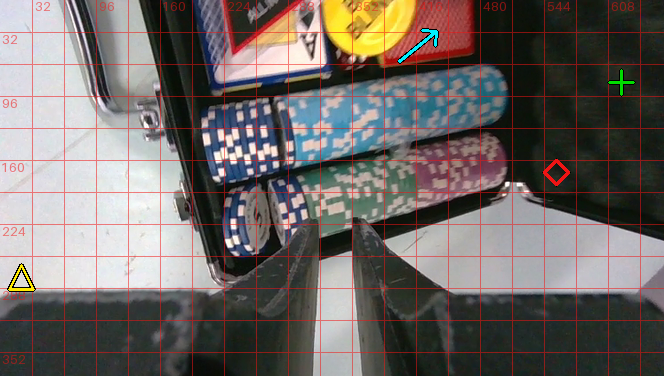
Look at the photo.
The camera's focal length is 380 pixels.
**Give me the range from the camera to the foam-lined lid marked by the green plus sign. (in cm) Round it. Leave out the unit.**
19

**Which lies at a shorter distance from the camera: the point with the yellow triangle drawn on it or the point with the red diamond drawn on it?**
point with the yellow triangle drawn on it

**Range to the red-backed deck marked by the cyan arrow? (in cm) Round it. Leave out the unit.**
22

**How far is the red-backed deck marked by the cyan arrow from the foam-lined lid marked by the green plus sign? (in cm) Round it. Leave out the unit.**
10

